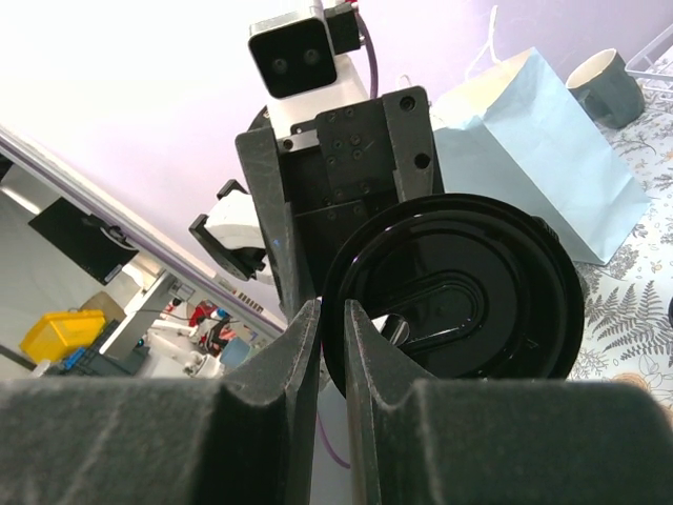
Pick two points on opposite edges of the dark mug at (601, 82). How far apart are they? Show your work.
Real size ≈ 12.4 cm
Edge pixels: (586, 61), (631, 121)
Apparent size = √((631 − 586)² + (121 − 61)²) = 75 px
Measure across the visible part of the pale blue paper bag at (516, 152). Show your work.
Real size ≈ 30.2 cm
Edge pixels: (464, 84), (602, 263)
Apparent size = √((602 − 464)² + (263 − 84)²) = 226 px
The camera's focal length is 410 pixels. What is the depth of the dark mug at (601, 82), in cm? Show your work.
Depth = focal length × real size ÷ apparent size = 410 × 12.4 ÷ 75 = 67.8 cm
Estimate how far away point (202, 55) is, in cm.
70.2
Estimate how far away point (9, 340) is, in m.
2.626
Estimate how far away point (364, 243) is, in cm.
14.6
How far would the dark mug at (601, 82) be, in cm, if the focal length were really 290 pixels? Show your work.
Depth = focal length × real size ÷ apparent size = 290 × 12.4 ÷ 75 = 47.9 cm
